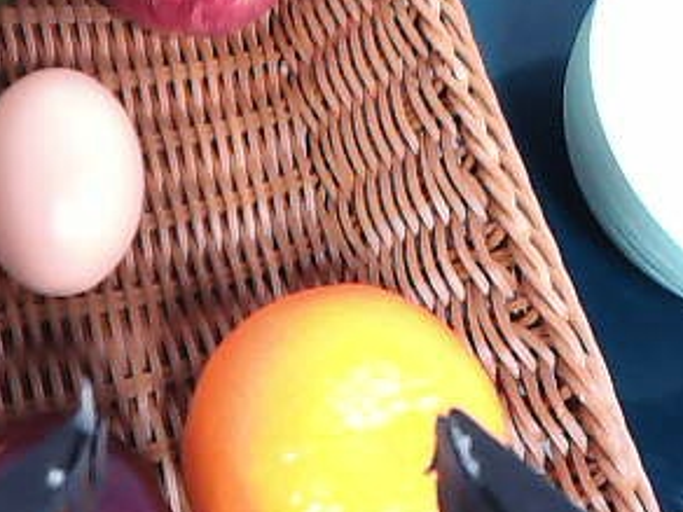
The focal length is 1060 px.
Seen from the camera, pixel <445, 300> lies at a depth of twenty-nine centimetres.
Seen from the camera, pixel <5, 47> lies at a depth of thirty centimetres.
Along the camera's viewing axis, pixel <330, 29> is thirty-two centimetres out.
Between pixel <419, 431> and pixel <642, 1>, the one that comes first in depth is pixel <419, 431>.
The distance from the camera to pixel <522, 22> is thirty-eight centimetres.
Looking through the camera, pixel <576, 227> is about thirty-six centimetres away.
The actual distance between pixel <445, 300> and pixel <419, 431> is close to six centimetres.
